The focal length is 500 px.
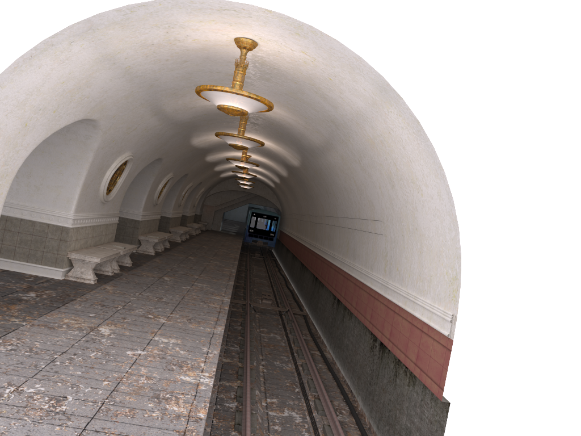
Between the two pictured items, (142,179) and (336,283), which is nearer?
(336,283)

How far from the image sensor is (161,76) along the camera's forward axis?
7.72m

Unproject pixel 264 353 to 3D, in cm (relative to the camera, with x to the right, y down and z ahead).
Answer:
(-57, 301, 1120)

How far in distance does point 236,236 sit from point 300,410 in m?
26.1

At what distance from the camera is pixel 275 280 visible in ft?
73.5

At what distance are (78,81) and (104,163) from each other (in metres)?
3.69

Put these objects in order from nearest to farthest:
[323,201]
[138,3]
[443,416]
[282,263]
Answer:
[138,3]
[443,416]
[323,201]
[282,263]

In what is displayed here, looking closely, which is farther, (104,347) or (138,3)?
(104,347)

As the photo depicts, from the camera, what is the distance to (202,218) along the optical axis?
1394 inches

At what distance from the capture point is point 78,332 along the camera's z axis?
6317 mm

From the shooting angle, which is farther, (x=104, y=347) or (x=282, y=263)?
(x=282, y=263)

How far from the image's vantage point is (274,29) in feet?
18.8

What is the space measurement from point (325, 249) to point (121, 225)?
6212 mm

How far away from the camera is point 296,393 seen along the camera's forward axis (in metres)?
9.01

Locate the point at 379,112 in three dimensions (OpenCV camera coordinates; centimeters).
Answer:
(110, -131, 622)

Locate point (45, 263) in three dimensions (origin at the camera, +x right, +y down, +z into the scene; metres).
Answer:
(-4.52, 0.84, 9.27)

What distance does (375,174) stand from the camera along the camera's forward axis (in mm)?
8027

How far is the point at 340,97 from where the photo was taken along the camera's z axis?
6.91 m

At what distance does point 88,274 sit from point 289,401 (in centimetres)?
439

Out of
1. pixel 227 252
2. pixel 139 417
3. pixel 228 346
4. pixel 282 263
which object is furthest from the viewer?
pixel 282 263

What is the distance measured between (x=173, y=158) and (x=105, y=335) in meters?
9.43

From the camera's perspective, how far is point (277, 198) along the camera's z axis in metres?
34.2

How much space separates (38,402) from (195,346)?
2650 millimetres
